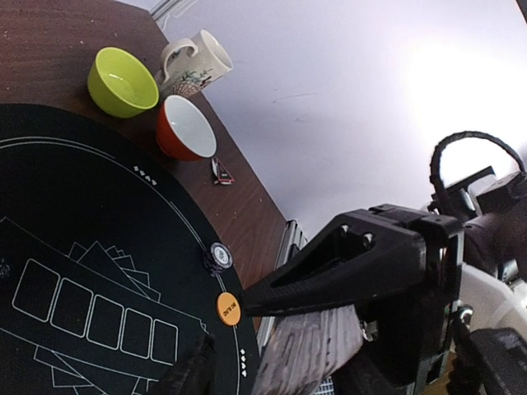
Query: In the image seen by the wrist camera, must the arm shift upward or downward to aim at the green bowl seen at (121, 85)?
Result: up
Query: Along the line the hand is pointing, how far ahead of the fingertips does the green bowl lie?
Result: 32.2 cm
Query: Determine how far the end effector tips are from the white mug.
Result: 43.4 cm
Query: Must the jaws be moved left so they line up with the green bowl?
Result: yes
